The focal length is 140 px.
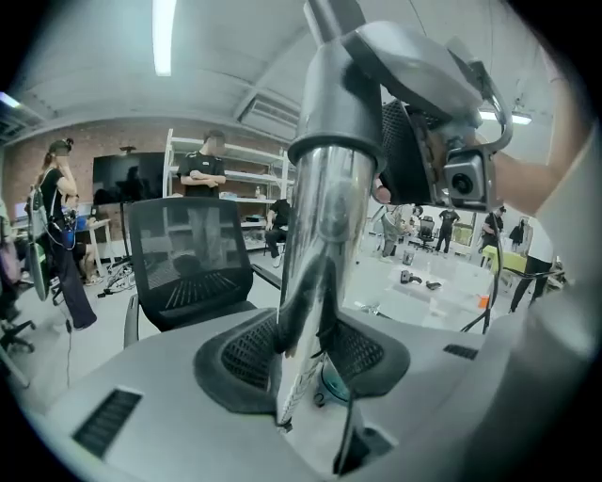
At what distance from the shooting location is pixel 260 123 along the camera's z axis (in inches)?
100.95

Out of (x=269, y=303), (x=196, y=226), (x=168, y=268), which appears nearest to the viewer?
(x=168, y=268)

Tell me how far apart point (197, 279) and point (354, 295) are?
176.6 cm

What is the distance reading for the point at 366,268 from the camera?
2.571 meters

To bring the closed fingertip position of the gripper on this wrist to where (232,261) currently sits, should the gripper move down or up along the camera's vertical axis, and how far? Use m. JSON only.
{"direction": "down", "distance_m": 0.053}

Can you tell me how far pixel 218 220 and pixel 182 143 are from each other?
224.1 centimetres

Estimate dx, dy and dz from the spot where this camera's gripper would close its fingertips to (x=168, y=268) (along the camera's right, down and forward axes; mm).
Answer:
(-534, 66, 340)

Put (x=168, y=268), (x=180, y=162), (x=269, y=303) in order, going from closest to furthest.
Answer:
(x=168, y=268) → (x=269, y=303) → (x=180, y=162)

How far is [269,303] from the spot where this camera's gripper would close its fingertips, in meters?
1.504

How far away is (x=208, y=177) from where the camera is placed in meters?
1.408

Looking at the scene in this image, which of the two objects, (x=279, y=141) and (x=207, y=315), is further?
(x=279, y=141)

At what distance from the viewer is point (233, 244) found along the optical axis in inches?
26.12

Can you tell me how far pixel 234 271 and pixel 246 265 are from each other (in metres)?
0.068

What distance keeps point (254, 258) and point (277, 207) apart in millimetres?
1043

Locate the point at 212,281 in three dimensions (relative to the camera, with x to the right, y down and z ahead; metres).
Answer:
(-0.402, 0.192, 0.582)

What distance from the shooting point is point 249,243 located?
9.298 ft

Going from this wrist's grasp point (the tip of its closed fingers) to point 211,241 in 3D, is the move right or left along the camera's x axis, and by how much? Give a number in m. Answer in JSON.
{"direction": "left", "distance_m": 0.418}

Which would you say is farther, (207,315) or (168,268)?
(207,315)

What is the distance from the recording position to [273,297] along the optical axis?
1.549m

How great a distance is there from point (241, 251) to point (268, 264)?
5.939ft

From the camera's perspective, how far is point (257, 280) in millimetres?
1856

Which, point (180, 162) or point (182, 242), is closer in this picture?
point (182, 242)

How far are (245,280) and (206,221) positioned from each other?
13.44 inches

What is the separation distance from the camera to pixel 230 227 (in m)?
0.668

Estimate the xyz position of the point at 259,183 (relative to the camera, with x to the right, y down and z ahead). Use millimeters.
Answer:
(-971, -1337, 3216)

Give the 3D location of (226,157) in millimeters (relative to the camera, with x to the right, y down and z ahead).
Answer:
(-1547, -1713, 2578)

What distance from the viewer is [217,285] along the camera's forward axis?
60.0 cm
